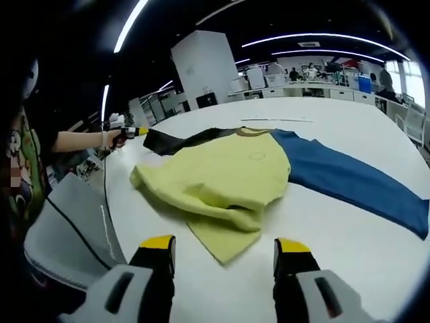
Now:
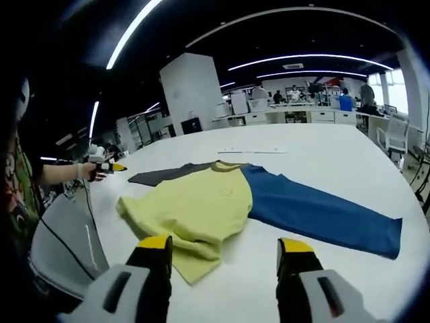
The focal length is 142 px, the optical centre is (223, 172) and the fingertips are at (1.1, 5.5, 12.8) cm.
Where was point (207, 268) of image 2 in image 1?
[244, 242]
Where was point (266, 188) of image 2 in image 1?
[301, 152]
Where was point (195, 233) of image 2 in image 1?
[230, 197]
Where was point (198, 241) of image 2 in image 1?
[233, 208]
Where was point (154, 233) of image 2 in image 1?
[176, 201]
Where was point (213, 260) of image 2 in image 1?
[252, 231]
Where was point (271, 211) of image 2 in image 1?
[312, 176]
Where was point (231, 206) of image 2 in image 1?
[267, 169]
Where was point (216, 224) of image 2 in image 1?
[254, 187]
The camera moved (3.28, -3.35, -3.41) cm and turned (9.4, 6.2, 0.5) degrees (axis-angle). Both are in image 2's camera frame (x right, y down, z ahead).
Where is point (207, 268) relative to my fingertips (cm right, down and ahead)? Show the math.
Same point in image 1: (244, 242)
Lens distortion: too large to triangulate
Depth ≈ 16.4 cm
Right of the camera ≈ -2.2 cm
Down from the camera ≈ 13.3 cm
From the fingertips = (right, down, depth) − fingertips = (-2.2, 13.3, 16.4) − (1.1, 5.5, 12.8) = (-3.3, 7.8, 3.6) cm
Between the fingers? no
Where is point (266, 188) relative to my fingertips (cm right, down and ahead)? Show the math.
Same point in image 1: (301, 152)
Lens distortion: too large to triangulate
Depth ≈ 30.3 cm
Right of the camera ≈ 9.6 cm
Down from the camera ≈ 3.5 cm
From the fingertips = (right, down, depth) − fingertips = (9.6, 3.5, 30.3) − (1.1, 5.5, 12.8) = (8.5, -2.0, 17.5) cm
Between the fingers? no
